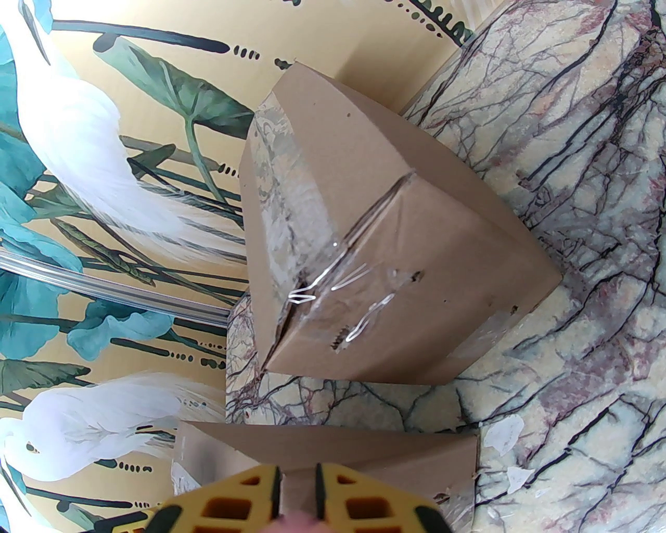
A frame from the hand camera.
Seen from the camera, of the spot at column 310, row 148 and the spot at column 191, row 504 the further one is the spot at column 310, row 148.
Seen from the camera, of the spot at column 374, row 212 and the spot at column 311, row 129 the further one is the spot at column 311, row 129.
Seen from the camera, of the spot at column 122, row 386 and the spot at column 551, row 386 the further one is the spot at column 122, row 386.
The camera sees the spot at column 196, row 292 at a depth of 0.791m.
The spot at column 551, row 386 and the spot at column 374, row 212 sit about 0.178m from each other.
